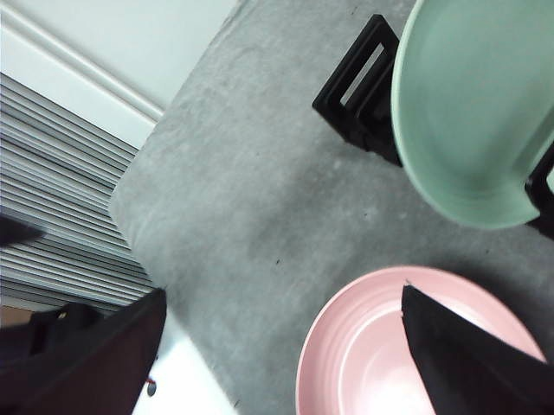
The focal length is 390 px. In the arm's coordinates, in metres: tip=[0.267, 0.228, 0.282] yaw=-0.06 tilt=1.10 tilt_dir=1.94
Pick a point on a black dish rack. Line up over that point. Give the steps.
Black dish rack: pixel (360, 118)
Spot straight below the gripper: (499, 392)
Gap right in the image: about -0.041 m
Gap up in the image: about 0.239 m
Image right, in the arm's axes = (cos(yaw), sin(yaw)) = (cos(-0.06), sin(-0.06)) = (0.998, -0.060)
Image up, in the arm's axes = (-sin(yaw), cos(yaw)) = (0.060, 0.998)
Move = gap right * image right + gap up * image up = -0.041 * (0.998, -0.060) + 0.239 * (0.060, 0.998) = (-0.027, 0.241) m
New position = tip + move = (0.267, 0.228) + (-0.027, 0.241) = (0.240, 0.469) m
Distance to move = sqrt((-0.027)^2 + 0.241^2) = 0.243 m
Lined up already (within 0.02 m)? 0.243 >= 0.02, so no
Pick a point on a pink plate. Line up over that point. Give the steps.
Pink plate: pixel (357, 367)
Spot straight below the gripper: (499, 392)
Gap right in the image: about -0.109 m
Gap up in the image: about 0.028 m
Image right, in the arm's axes = (cos(yaw), sin(yaw)) = (cos(-0.06), sin(-0.06)) = (0.998, -0.060)
Image up, in the arm's axes = (-sin(yaw), cos(yaw)) = (0.060, 0.998)
Move = gap right * image right + gap up * image up = -0.109 * (0.998, -0.060) + 0.028 * (0.060, 0.998) = (-0.107, 0.034) m
New position = tip + move = (0.267, 0.228) + (-0.107, 0.034) = (0.160, 0.262) m
Distance to move = sqrt((-0.107)^2 + 0.034^2) = 0.112 m
Lined up already (within 0.02 m)? 0.112 >= 0.02, so no
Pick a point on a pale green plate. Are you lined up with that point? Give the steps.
Pale green plate: pixel (473, 73)
Spot straight below the gripper: (499, 392)
Gap right in the image: about 0.064 m, after correcting for the viewing angle (in raw pixels, the point is left of the landing spot)
Gap up in the image: about 0.185 m
Image right, in the arm's axes = (cos(yaw), sin(yaw)) = (cos(-0.06), sin(-0.06)) = (0.998, -0.060)
Image up, in the arm's axes = (-sin(yaw), cos(yaw)) = (0.060, 0.998)
Move = gap right * image right + gap up * image up = 0.064 * (0.998, -0.060) + 0.185 * (0.060, 0.998) = (0.075, 0.181) m
New position = tip + move = (0.267, 0.228) + (0.075, 0.181) = (0.342, 0.409) m
Distance to move = sqrt(0.075^2 + 0.181^2) = 0.196 m
Lined up (within 0.02 m)? 0.196 >= 0.02, so no
